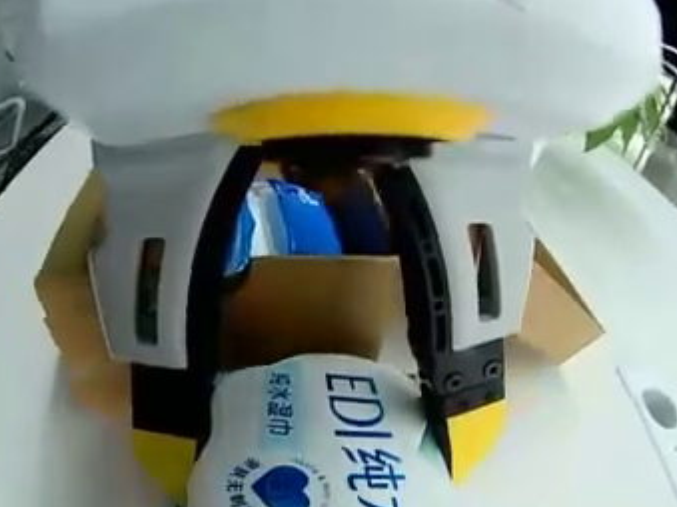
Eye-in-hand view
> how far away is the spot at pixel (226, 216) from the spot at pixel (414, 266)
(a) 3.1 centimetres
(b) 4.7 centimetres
(b)
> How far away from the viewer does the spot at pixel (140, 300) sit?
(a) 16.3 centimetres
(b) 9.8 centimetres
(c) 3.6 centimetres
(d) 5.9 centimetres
(b)
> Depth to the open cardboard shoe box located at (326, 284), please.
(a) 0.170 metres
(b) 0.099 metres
(a)
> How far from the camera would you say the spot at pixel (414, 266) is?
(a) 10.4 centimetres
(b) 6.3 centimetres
(a)
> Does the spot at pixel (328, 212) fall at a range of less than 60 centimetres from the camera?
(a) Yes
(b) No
(a)
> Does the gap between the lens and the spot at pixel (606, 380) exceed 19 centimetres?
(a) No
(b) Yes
(b)
